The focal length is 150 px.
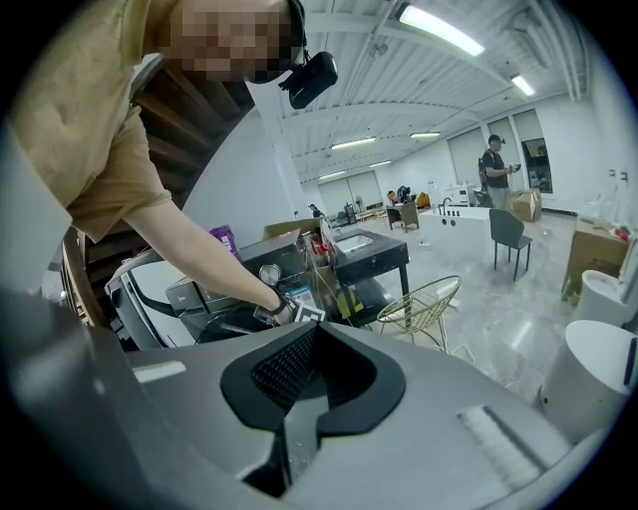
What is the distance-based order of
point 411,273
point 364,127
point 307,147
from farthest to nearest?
1. point 307,147
2. point 364,127
3. point 411,273

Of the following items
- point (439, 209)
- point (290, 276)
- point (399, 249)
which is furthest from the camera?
point (439, 209)

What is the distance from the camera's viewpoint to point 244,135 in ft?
4.807

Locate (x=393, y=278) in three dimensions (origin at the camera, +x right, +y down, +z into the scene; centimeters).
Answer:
(103.8, 43.4, 200.9)

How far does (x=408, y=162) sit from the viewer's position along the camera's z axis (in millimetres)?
4554

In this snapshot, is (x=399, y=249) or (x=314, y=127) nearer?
(x=399, y=249)

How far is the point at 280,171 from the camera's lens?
1.719m

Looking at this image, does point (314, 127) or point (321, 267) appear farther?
point (314, 127)

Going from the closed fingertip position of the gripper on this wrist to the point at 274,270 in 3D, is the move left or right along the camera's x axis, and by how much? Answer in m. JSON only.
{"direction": "left", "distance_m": 0.128}

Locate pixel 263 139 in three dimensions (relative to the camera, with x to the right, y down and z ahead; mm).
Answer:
(-691, -1316, 1538)

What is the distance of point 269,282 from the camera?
0.433 metres

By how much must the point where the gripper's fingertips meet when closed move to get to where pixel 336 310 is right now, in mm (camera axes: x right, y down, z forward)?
(130, 431, 1010)

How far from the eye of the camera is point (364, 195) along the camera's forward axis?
16.046 feet

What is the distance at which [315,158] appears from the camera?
157.55 inches

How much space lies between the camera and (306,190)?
4.566 m

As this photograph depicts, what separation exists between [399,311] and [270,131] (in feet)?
8.143

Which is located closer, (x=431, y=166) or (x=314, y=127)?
(x=314, y=127)

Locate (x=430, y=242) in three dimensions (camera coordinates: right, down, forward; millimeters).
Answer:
(2114, -107, 2537)

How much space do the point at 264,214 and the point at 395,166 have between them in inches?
199.11

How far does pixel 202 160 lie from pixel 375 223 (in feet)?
15.474

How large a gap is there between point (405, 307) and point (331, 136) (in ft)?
12.148

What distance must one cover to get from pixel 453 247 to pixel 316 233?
2.276 metres

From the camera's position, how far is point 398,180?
476.1cm

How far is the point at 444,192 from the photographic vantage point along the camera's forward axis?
4132 mm

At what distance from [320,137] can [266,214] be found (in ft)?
8.395

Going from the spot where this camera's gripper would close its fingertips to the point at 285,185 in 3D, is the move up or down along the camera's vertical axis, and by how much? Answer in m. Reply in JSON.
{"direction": "up", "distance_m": 0.841}

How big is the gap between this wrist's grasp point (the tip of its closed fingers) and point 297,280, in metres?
0.365
